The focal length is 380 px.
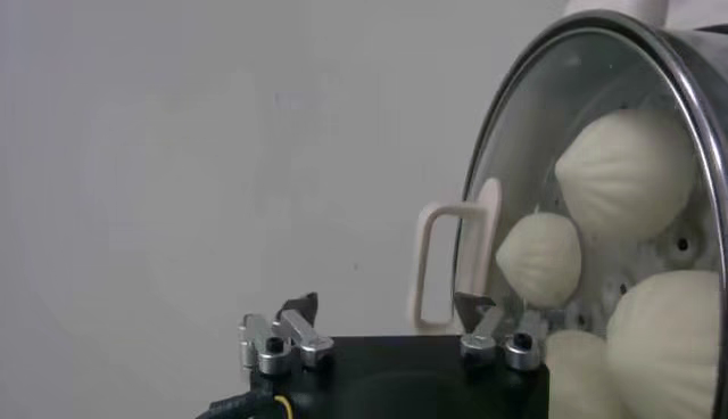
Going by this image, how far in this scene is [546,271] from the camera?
28.8 cm

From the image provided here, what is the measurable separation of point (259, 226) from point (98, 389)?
1.134 feet

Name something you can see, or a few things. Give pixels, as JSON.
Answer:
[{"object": "cover", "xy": [501, 137]}]

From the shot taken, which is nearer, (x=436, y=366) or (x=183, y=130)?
(x=436, y=366)

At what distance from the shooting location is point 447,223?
21.12 inches

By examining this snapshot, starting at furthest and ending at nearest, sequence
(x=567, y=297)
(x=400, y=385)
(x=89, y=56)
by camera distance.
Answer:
(x=89, y=56)
(x=567, y=297)
(x=400, y=385)

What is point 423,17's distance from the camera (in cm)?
51.6

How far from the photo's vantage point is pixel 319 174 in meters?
0.528

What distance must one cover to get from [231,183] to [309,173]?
11.1 centimetres

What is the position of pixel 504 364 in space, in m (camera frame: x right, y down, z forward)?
(0.059, 0.062, 0.157)

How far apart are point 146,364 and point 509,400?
57.8 centimetres

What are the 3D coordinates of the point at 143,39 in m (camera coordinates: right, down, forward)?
(-0.302, -0.241, 0.510)

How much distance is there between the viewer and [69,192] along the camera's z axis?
0.523 m

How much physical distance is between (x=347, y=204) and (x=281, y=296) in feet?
0.537

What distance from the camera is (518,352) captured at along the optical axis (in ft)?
0.501

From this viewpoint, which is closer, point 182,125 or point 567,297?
point 567,297

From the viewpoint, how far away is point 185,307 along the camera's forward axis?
541 mm

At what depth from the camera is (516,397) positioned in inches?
5.42
